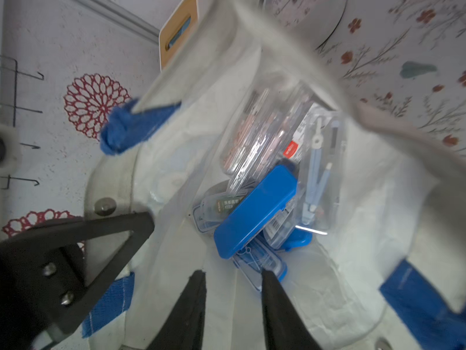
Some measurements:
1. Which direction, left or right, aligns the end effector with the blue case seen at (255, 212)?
Right
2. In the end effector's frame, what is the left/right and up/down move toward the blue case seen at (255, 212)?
Right: 0.030 meters / down: 0.085 meters
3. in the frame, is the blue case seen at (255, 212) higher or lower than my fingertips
Higher
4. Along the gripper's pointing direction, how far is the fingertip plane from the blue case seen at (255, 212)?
~0.165 meters
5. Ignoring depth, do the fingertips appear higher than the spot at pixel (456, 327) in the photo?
Yes
